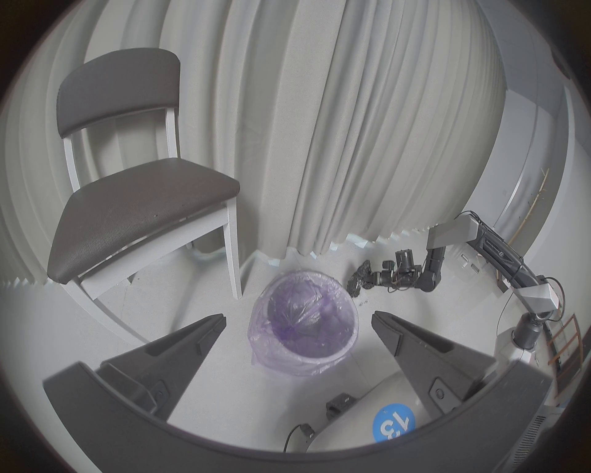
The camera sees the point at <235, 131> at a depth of 0.337 meters.
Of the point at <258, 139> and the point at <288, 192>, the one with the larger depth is the point at <288, 192>.
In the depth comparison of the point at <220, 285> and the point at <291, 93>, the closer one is the point at <291, 93>.
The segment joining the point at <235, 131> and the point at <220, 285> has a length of 0.547 meters.
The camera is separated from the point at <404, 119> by 0.564 meters.
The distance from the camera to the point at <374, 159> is 0.630 meters.
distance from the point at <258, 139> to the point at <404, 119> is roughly 0.716 meters
